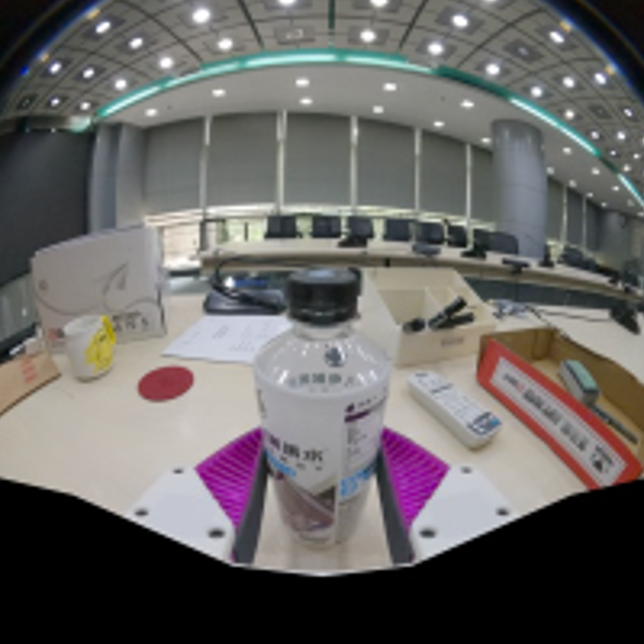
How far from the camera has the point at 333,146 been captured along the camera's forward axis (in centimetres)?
450.9

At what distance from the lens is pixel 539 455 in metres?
0.214

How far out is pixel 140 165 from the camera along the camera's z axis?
12.002ft

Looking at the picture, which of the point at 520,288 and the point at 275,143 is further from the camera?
the point at 275,143

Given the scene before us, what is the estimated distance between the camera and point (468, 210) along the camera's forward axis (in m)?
5.405

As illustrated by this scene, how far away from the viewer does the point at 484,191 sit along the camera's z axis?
5.290 m

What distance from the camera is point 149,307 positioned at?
473 mm

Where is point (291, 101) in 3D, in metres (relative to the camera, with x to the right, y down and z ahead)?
(-0.521, -3.699, 3.602)

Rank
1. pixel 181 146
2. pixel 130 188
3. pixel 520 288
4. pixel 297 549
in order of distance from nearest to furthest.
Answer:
pixel 297 549 → pixel 520 288 → pixel 130 188 → pixel 181 146

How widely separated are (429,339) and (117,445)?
44.9cm

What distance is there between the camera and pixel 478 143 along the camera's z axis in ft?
15.192

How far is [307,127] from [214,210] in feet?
7.638

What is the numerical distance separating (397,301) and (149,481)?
463 millimetres

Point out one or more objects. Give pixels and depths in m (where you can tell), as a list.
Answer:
- table (156,429): 0.267 m
- capped water bottle (317,407)

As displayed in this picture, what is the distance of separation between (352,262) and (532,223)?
11.723ft

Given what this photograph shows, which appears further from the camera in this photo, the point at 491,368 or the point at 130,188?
the point at 130,188

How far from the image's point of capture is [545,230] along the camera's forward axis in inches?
125.85

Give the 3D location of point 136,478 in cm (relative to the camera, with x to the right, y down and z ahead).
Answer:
(-18.1, 15.3, 19.5)
